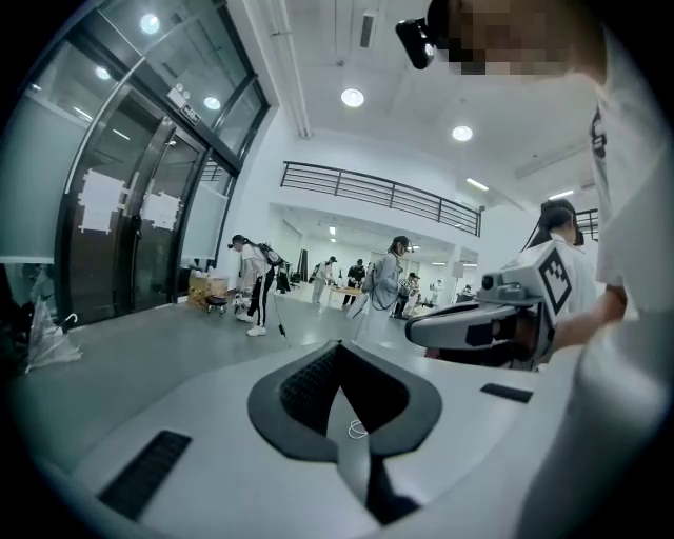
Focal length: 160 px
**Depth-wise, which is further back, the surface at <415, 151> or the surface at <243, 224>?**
surface at <415, 151>

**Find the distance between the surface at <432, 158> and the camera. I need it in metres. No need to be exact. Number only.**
4.1

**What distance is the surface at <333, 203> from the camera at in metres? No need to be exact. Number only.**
4.0

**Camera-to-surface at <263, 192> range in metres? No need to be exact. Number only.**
3.4

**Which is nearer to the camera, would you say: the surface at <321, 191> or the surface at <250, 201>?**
surface at <250, 201>

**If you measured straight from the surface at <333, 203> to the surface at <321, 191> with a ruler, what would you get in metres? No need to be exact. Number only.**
0.5

